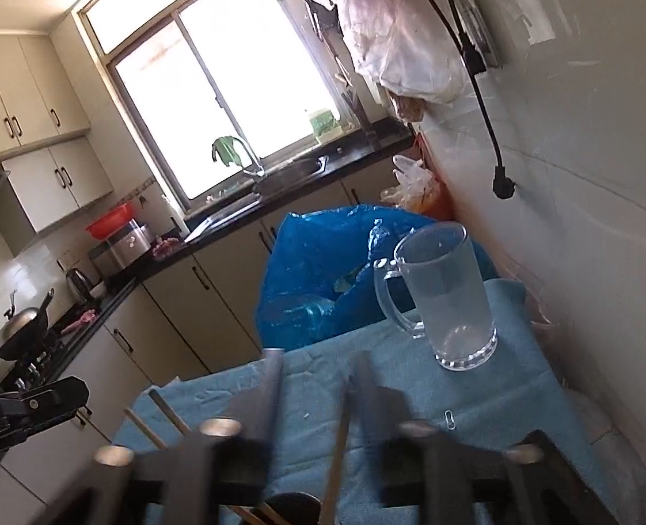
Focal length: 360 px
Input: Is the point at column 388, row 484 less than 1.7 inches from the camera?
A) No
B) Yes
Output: A)
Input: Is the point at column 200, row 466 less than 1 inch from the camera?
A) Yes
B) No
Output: B)
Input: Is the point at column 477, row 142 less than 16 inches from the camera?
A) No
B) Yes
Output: A)
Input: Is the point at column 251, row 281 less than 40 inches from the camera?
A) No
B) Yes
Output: A)
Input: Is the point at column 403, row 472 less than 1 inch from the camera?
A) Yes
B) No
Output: B)
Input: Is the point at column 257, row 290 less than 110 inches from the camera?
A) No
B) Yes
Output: B)
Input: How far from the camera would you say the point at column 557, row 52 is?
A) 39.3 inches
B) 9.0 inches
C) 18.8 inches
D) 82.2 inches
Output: B)
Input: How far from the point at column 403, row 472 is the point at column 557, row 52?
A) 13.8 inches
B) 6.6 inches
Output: A)
